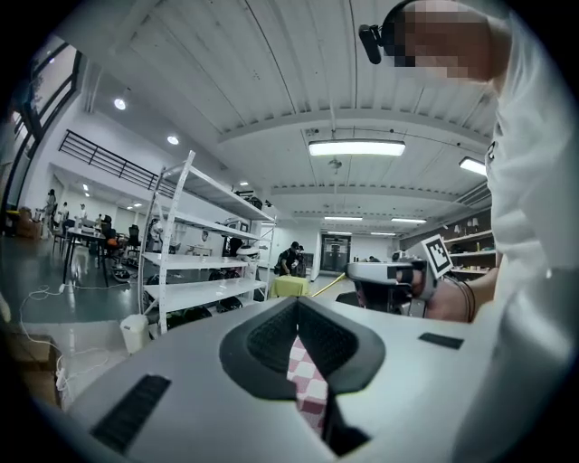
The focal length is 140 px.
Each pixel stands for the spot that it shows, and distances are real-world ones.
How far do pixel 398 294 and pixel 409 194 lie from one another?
3630 mm

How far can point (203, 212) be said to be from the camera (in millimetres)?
5027

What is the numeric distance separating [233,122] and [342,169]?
6.731 feet

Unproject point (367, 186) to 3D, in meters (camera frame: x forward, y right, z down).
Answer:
(2.887, 1.768, -1.032)

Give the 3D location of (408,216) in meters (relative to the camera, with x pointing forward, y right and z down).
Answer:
(4.150, 4.293, -0.523)

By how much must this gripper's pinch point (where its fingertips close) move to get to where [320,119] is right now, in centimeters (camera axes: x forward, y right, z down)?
(117.1, 31.4, -131.1)

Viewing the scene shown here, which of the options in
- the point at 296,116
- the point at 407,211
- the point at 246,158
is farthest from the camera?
the point at 407,211

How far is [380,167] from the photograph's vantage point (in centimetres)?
217.2

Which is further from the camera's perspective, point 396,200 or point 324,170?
point 396,200

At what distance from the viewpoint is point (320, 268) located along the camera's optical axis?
571.1 cm

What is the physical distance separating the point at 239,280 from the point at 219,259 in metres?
0.84

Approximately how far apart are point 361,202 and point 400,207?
136.8 centimetres

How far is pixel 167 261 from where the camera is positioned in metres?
0.90

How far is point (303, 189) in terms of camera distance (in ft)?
10.93

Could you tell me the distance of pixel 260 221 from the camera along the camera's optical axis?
10.039 feet

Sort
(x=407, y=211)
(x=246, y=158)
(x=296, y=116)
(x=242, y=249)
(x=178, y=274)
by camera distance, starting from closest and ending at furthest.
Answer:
1. (x=296, y=116)
2. (x=242, y=249)
3. (x=246, y=158)
4. (x=178, y=274)
5. (x=407, y=211)

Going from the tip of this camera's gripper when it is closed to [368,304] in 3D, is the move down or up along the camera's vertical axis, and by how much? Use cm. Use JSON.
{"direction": "down", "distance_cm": 7.4}

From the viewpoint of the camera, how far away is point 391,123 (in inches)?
42.87

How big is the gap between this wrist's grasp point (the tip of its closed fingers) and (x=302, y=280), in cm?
299.0

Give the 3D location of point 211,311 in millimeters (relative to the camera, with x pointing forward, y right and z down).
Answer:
(1712, -1223, 1226)

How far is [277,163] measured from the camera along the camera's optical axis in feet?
8.25

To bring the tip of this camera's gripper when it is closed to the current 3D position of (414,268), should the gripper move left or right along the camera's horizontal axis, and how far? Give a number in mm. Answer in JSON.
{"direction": "right", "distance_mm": 186}

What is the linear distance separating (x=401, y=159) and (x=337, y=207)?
2.68m

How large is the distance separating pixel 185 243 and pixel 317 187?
16.698ft

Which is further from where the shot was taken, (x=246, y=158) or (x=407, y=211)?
(x=407, y=211)

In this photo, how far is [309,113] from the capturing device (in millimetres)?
1337

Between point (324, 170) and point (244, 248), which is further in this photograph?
point (324, 170)
